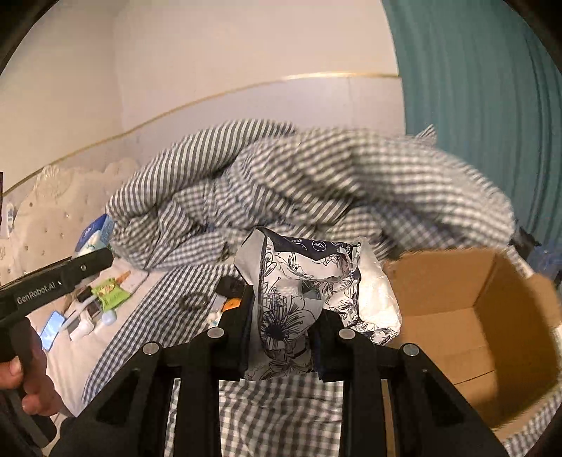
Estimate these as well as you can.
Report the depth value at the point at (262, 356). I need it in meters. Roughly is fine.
0.10 meters
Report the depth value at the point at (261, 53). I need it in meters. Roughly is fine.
0.95 meters
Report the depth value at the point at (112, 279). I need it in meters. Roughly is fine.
0.56 meters
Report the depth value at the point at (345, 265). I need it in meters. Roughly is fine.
0.13 meters
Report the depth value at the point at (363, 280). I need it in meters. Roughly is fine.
0.12 meters
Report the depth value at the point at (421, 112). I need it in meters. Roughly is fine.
1.00 meters
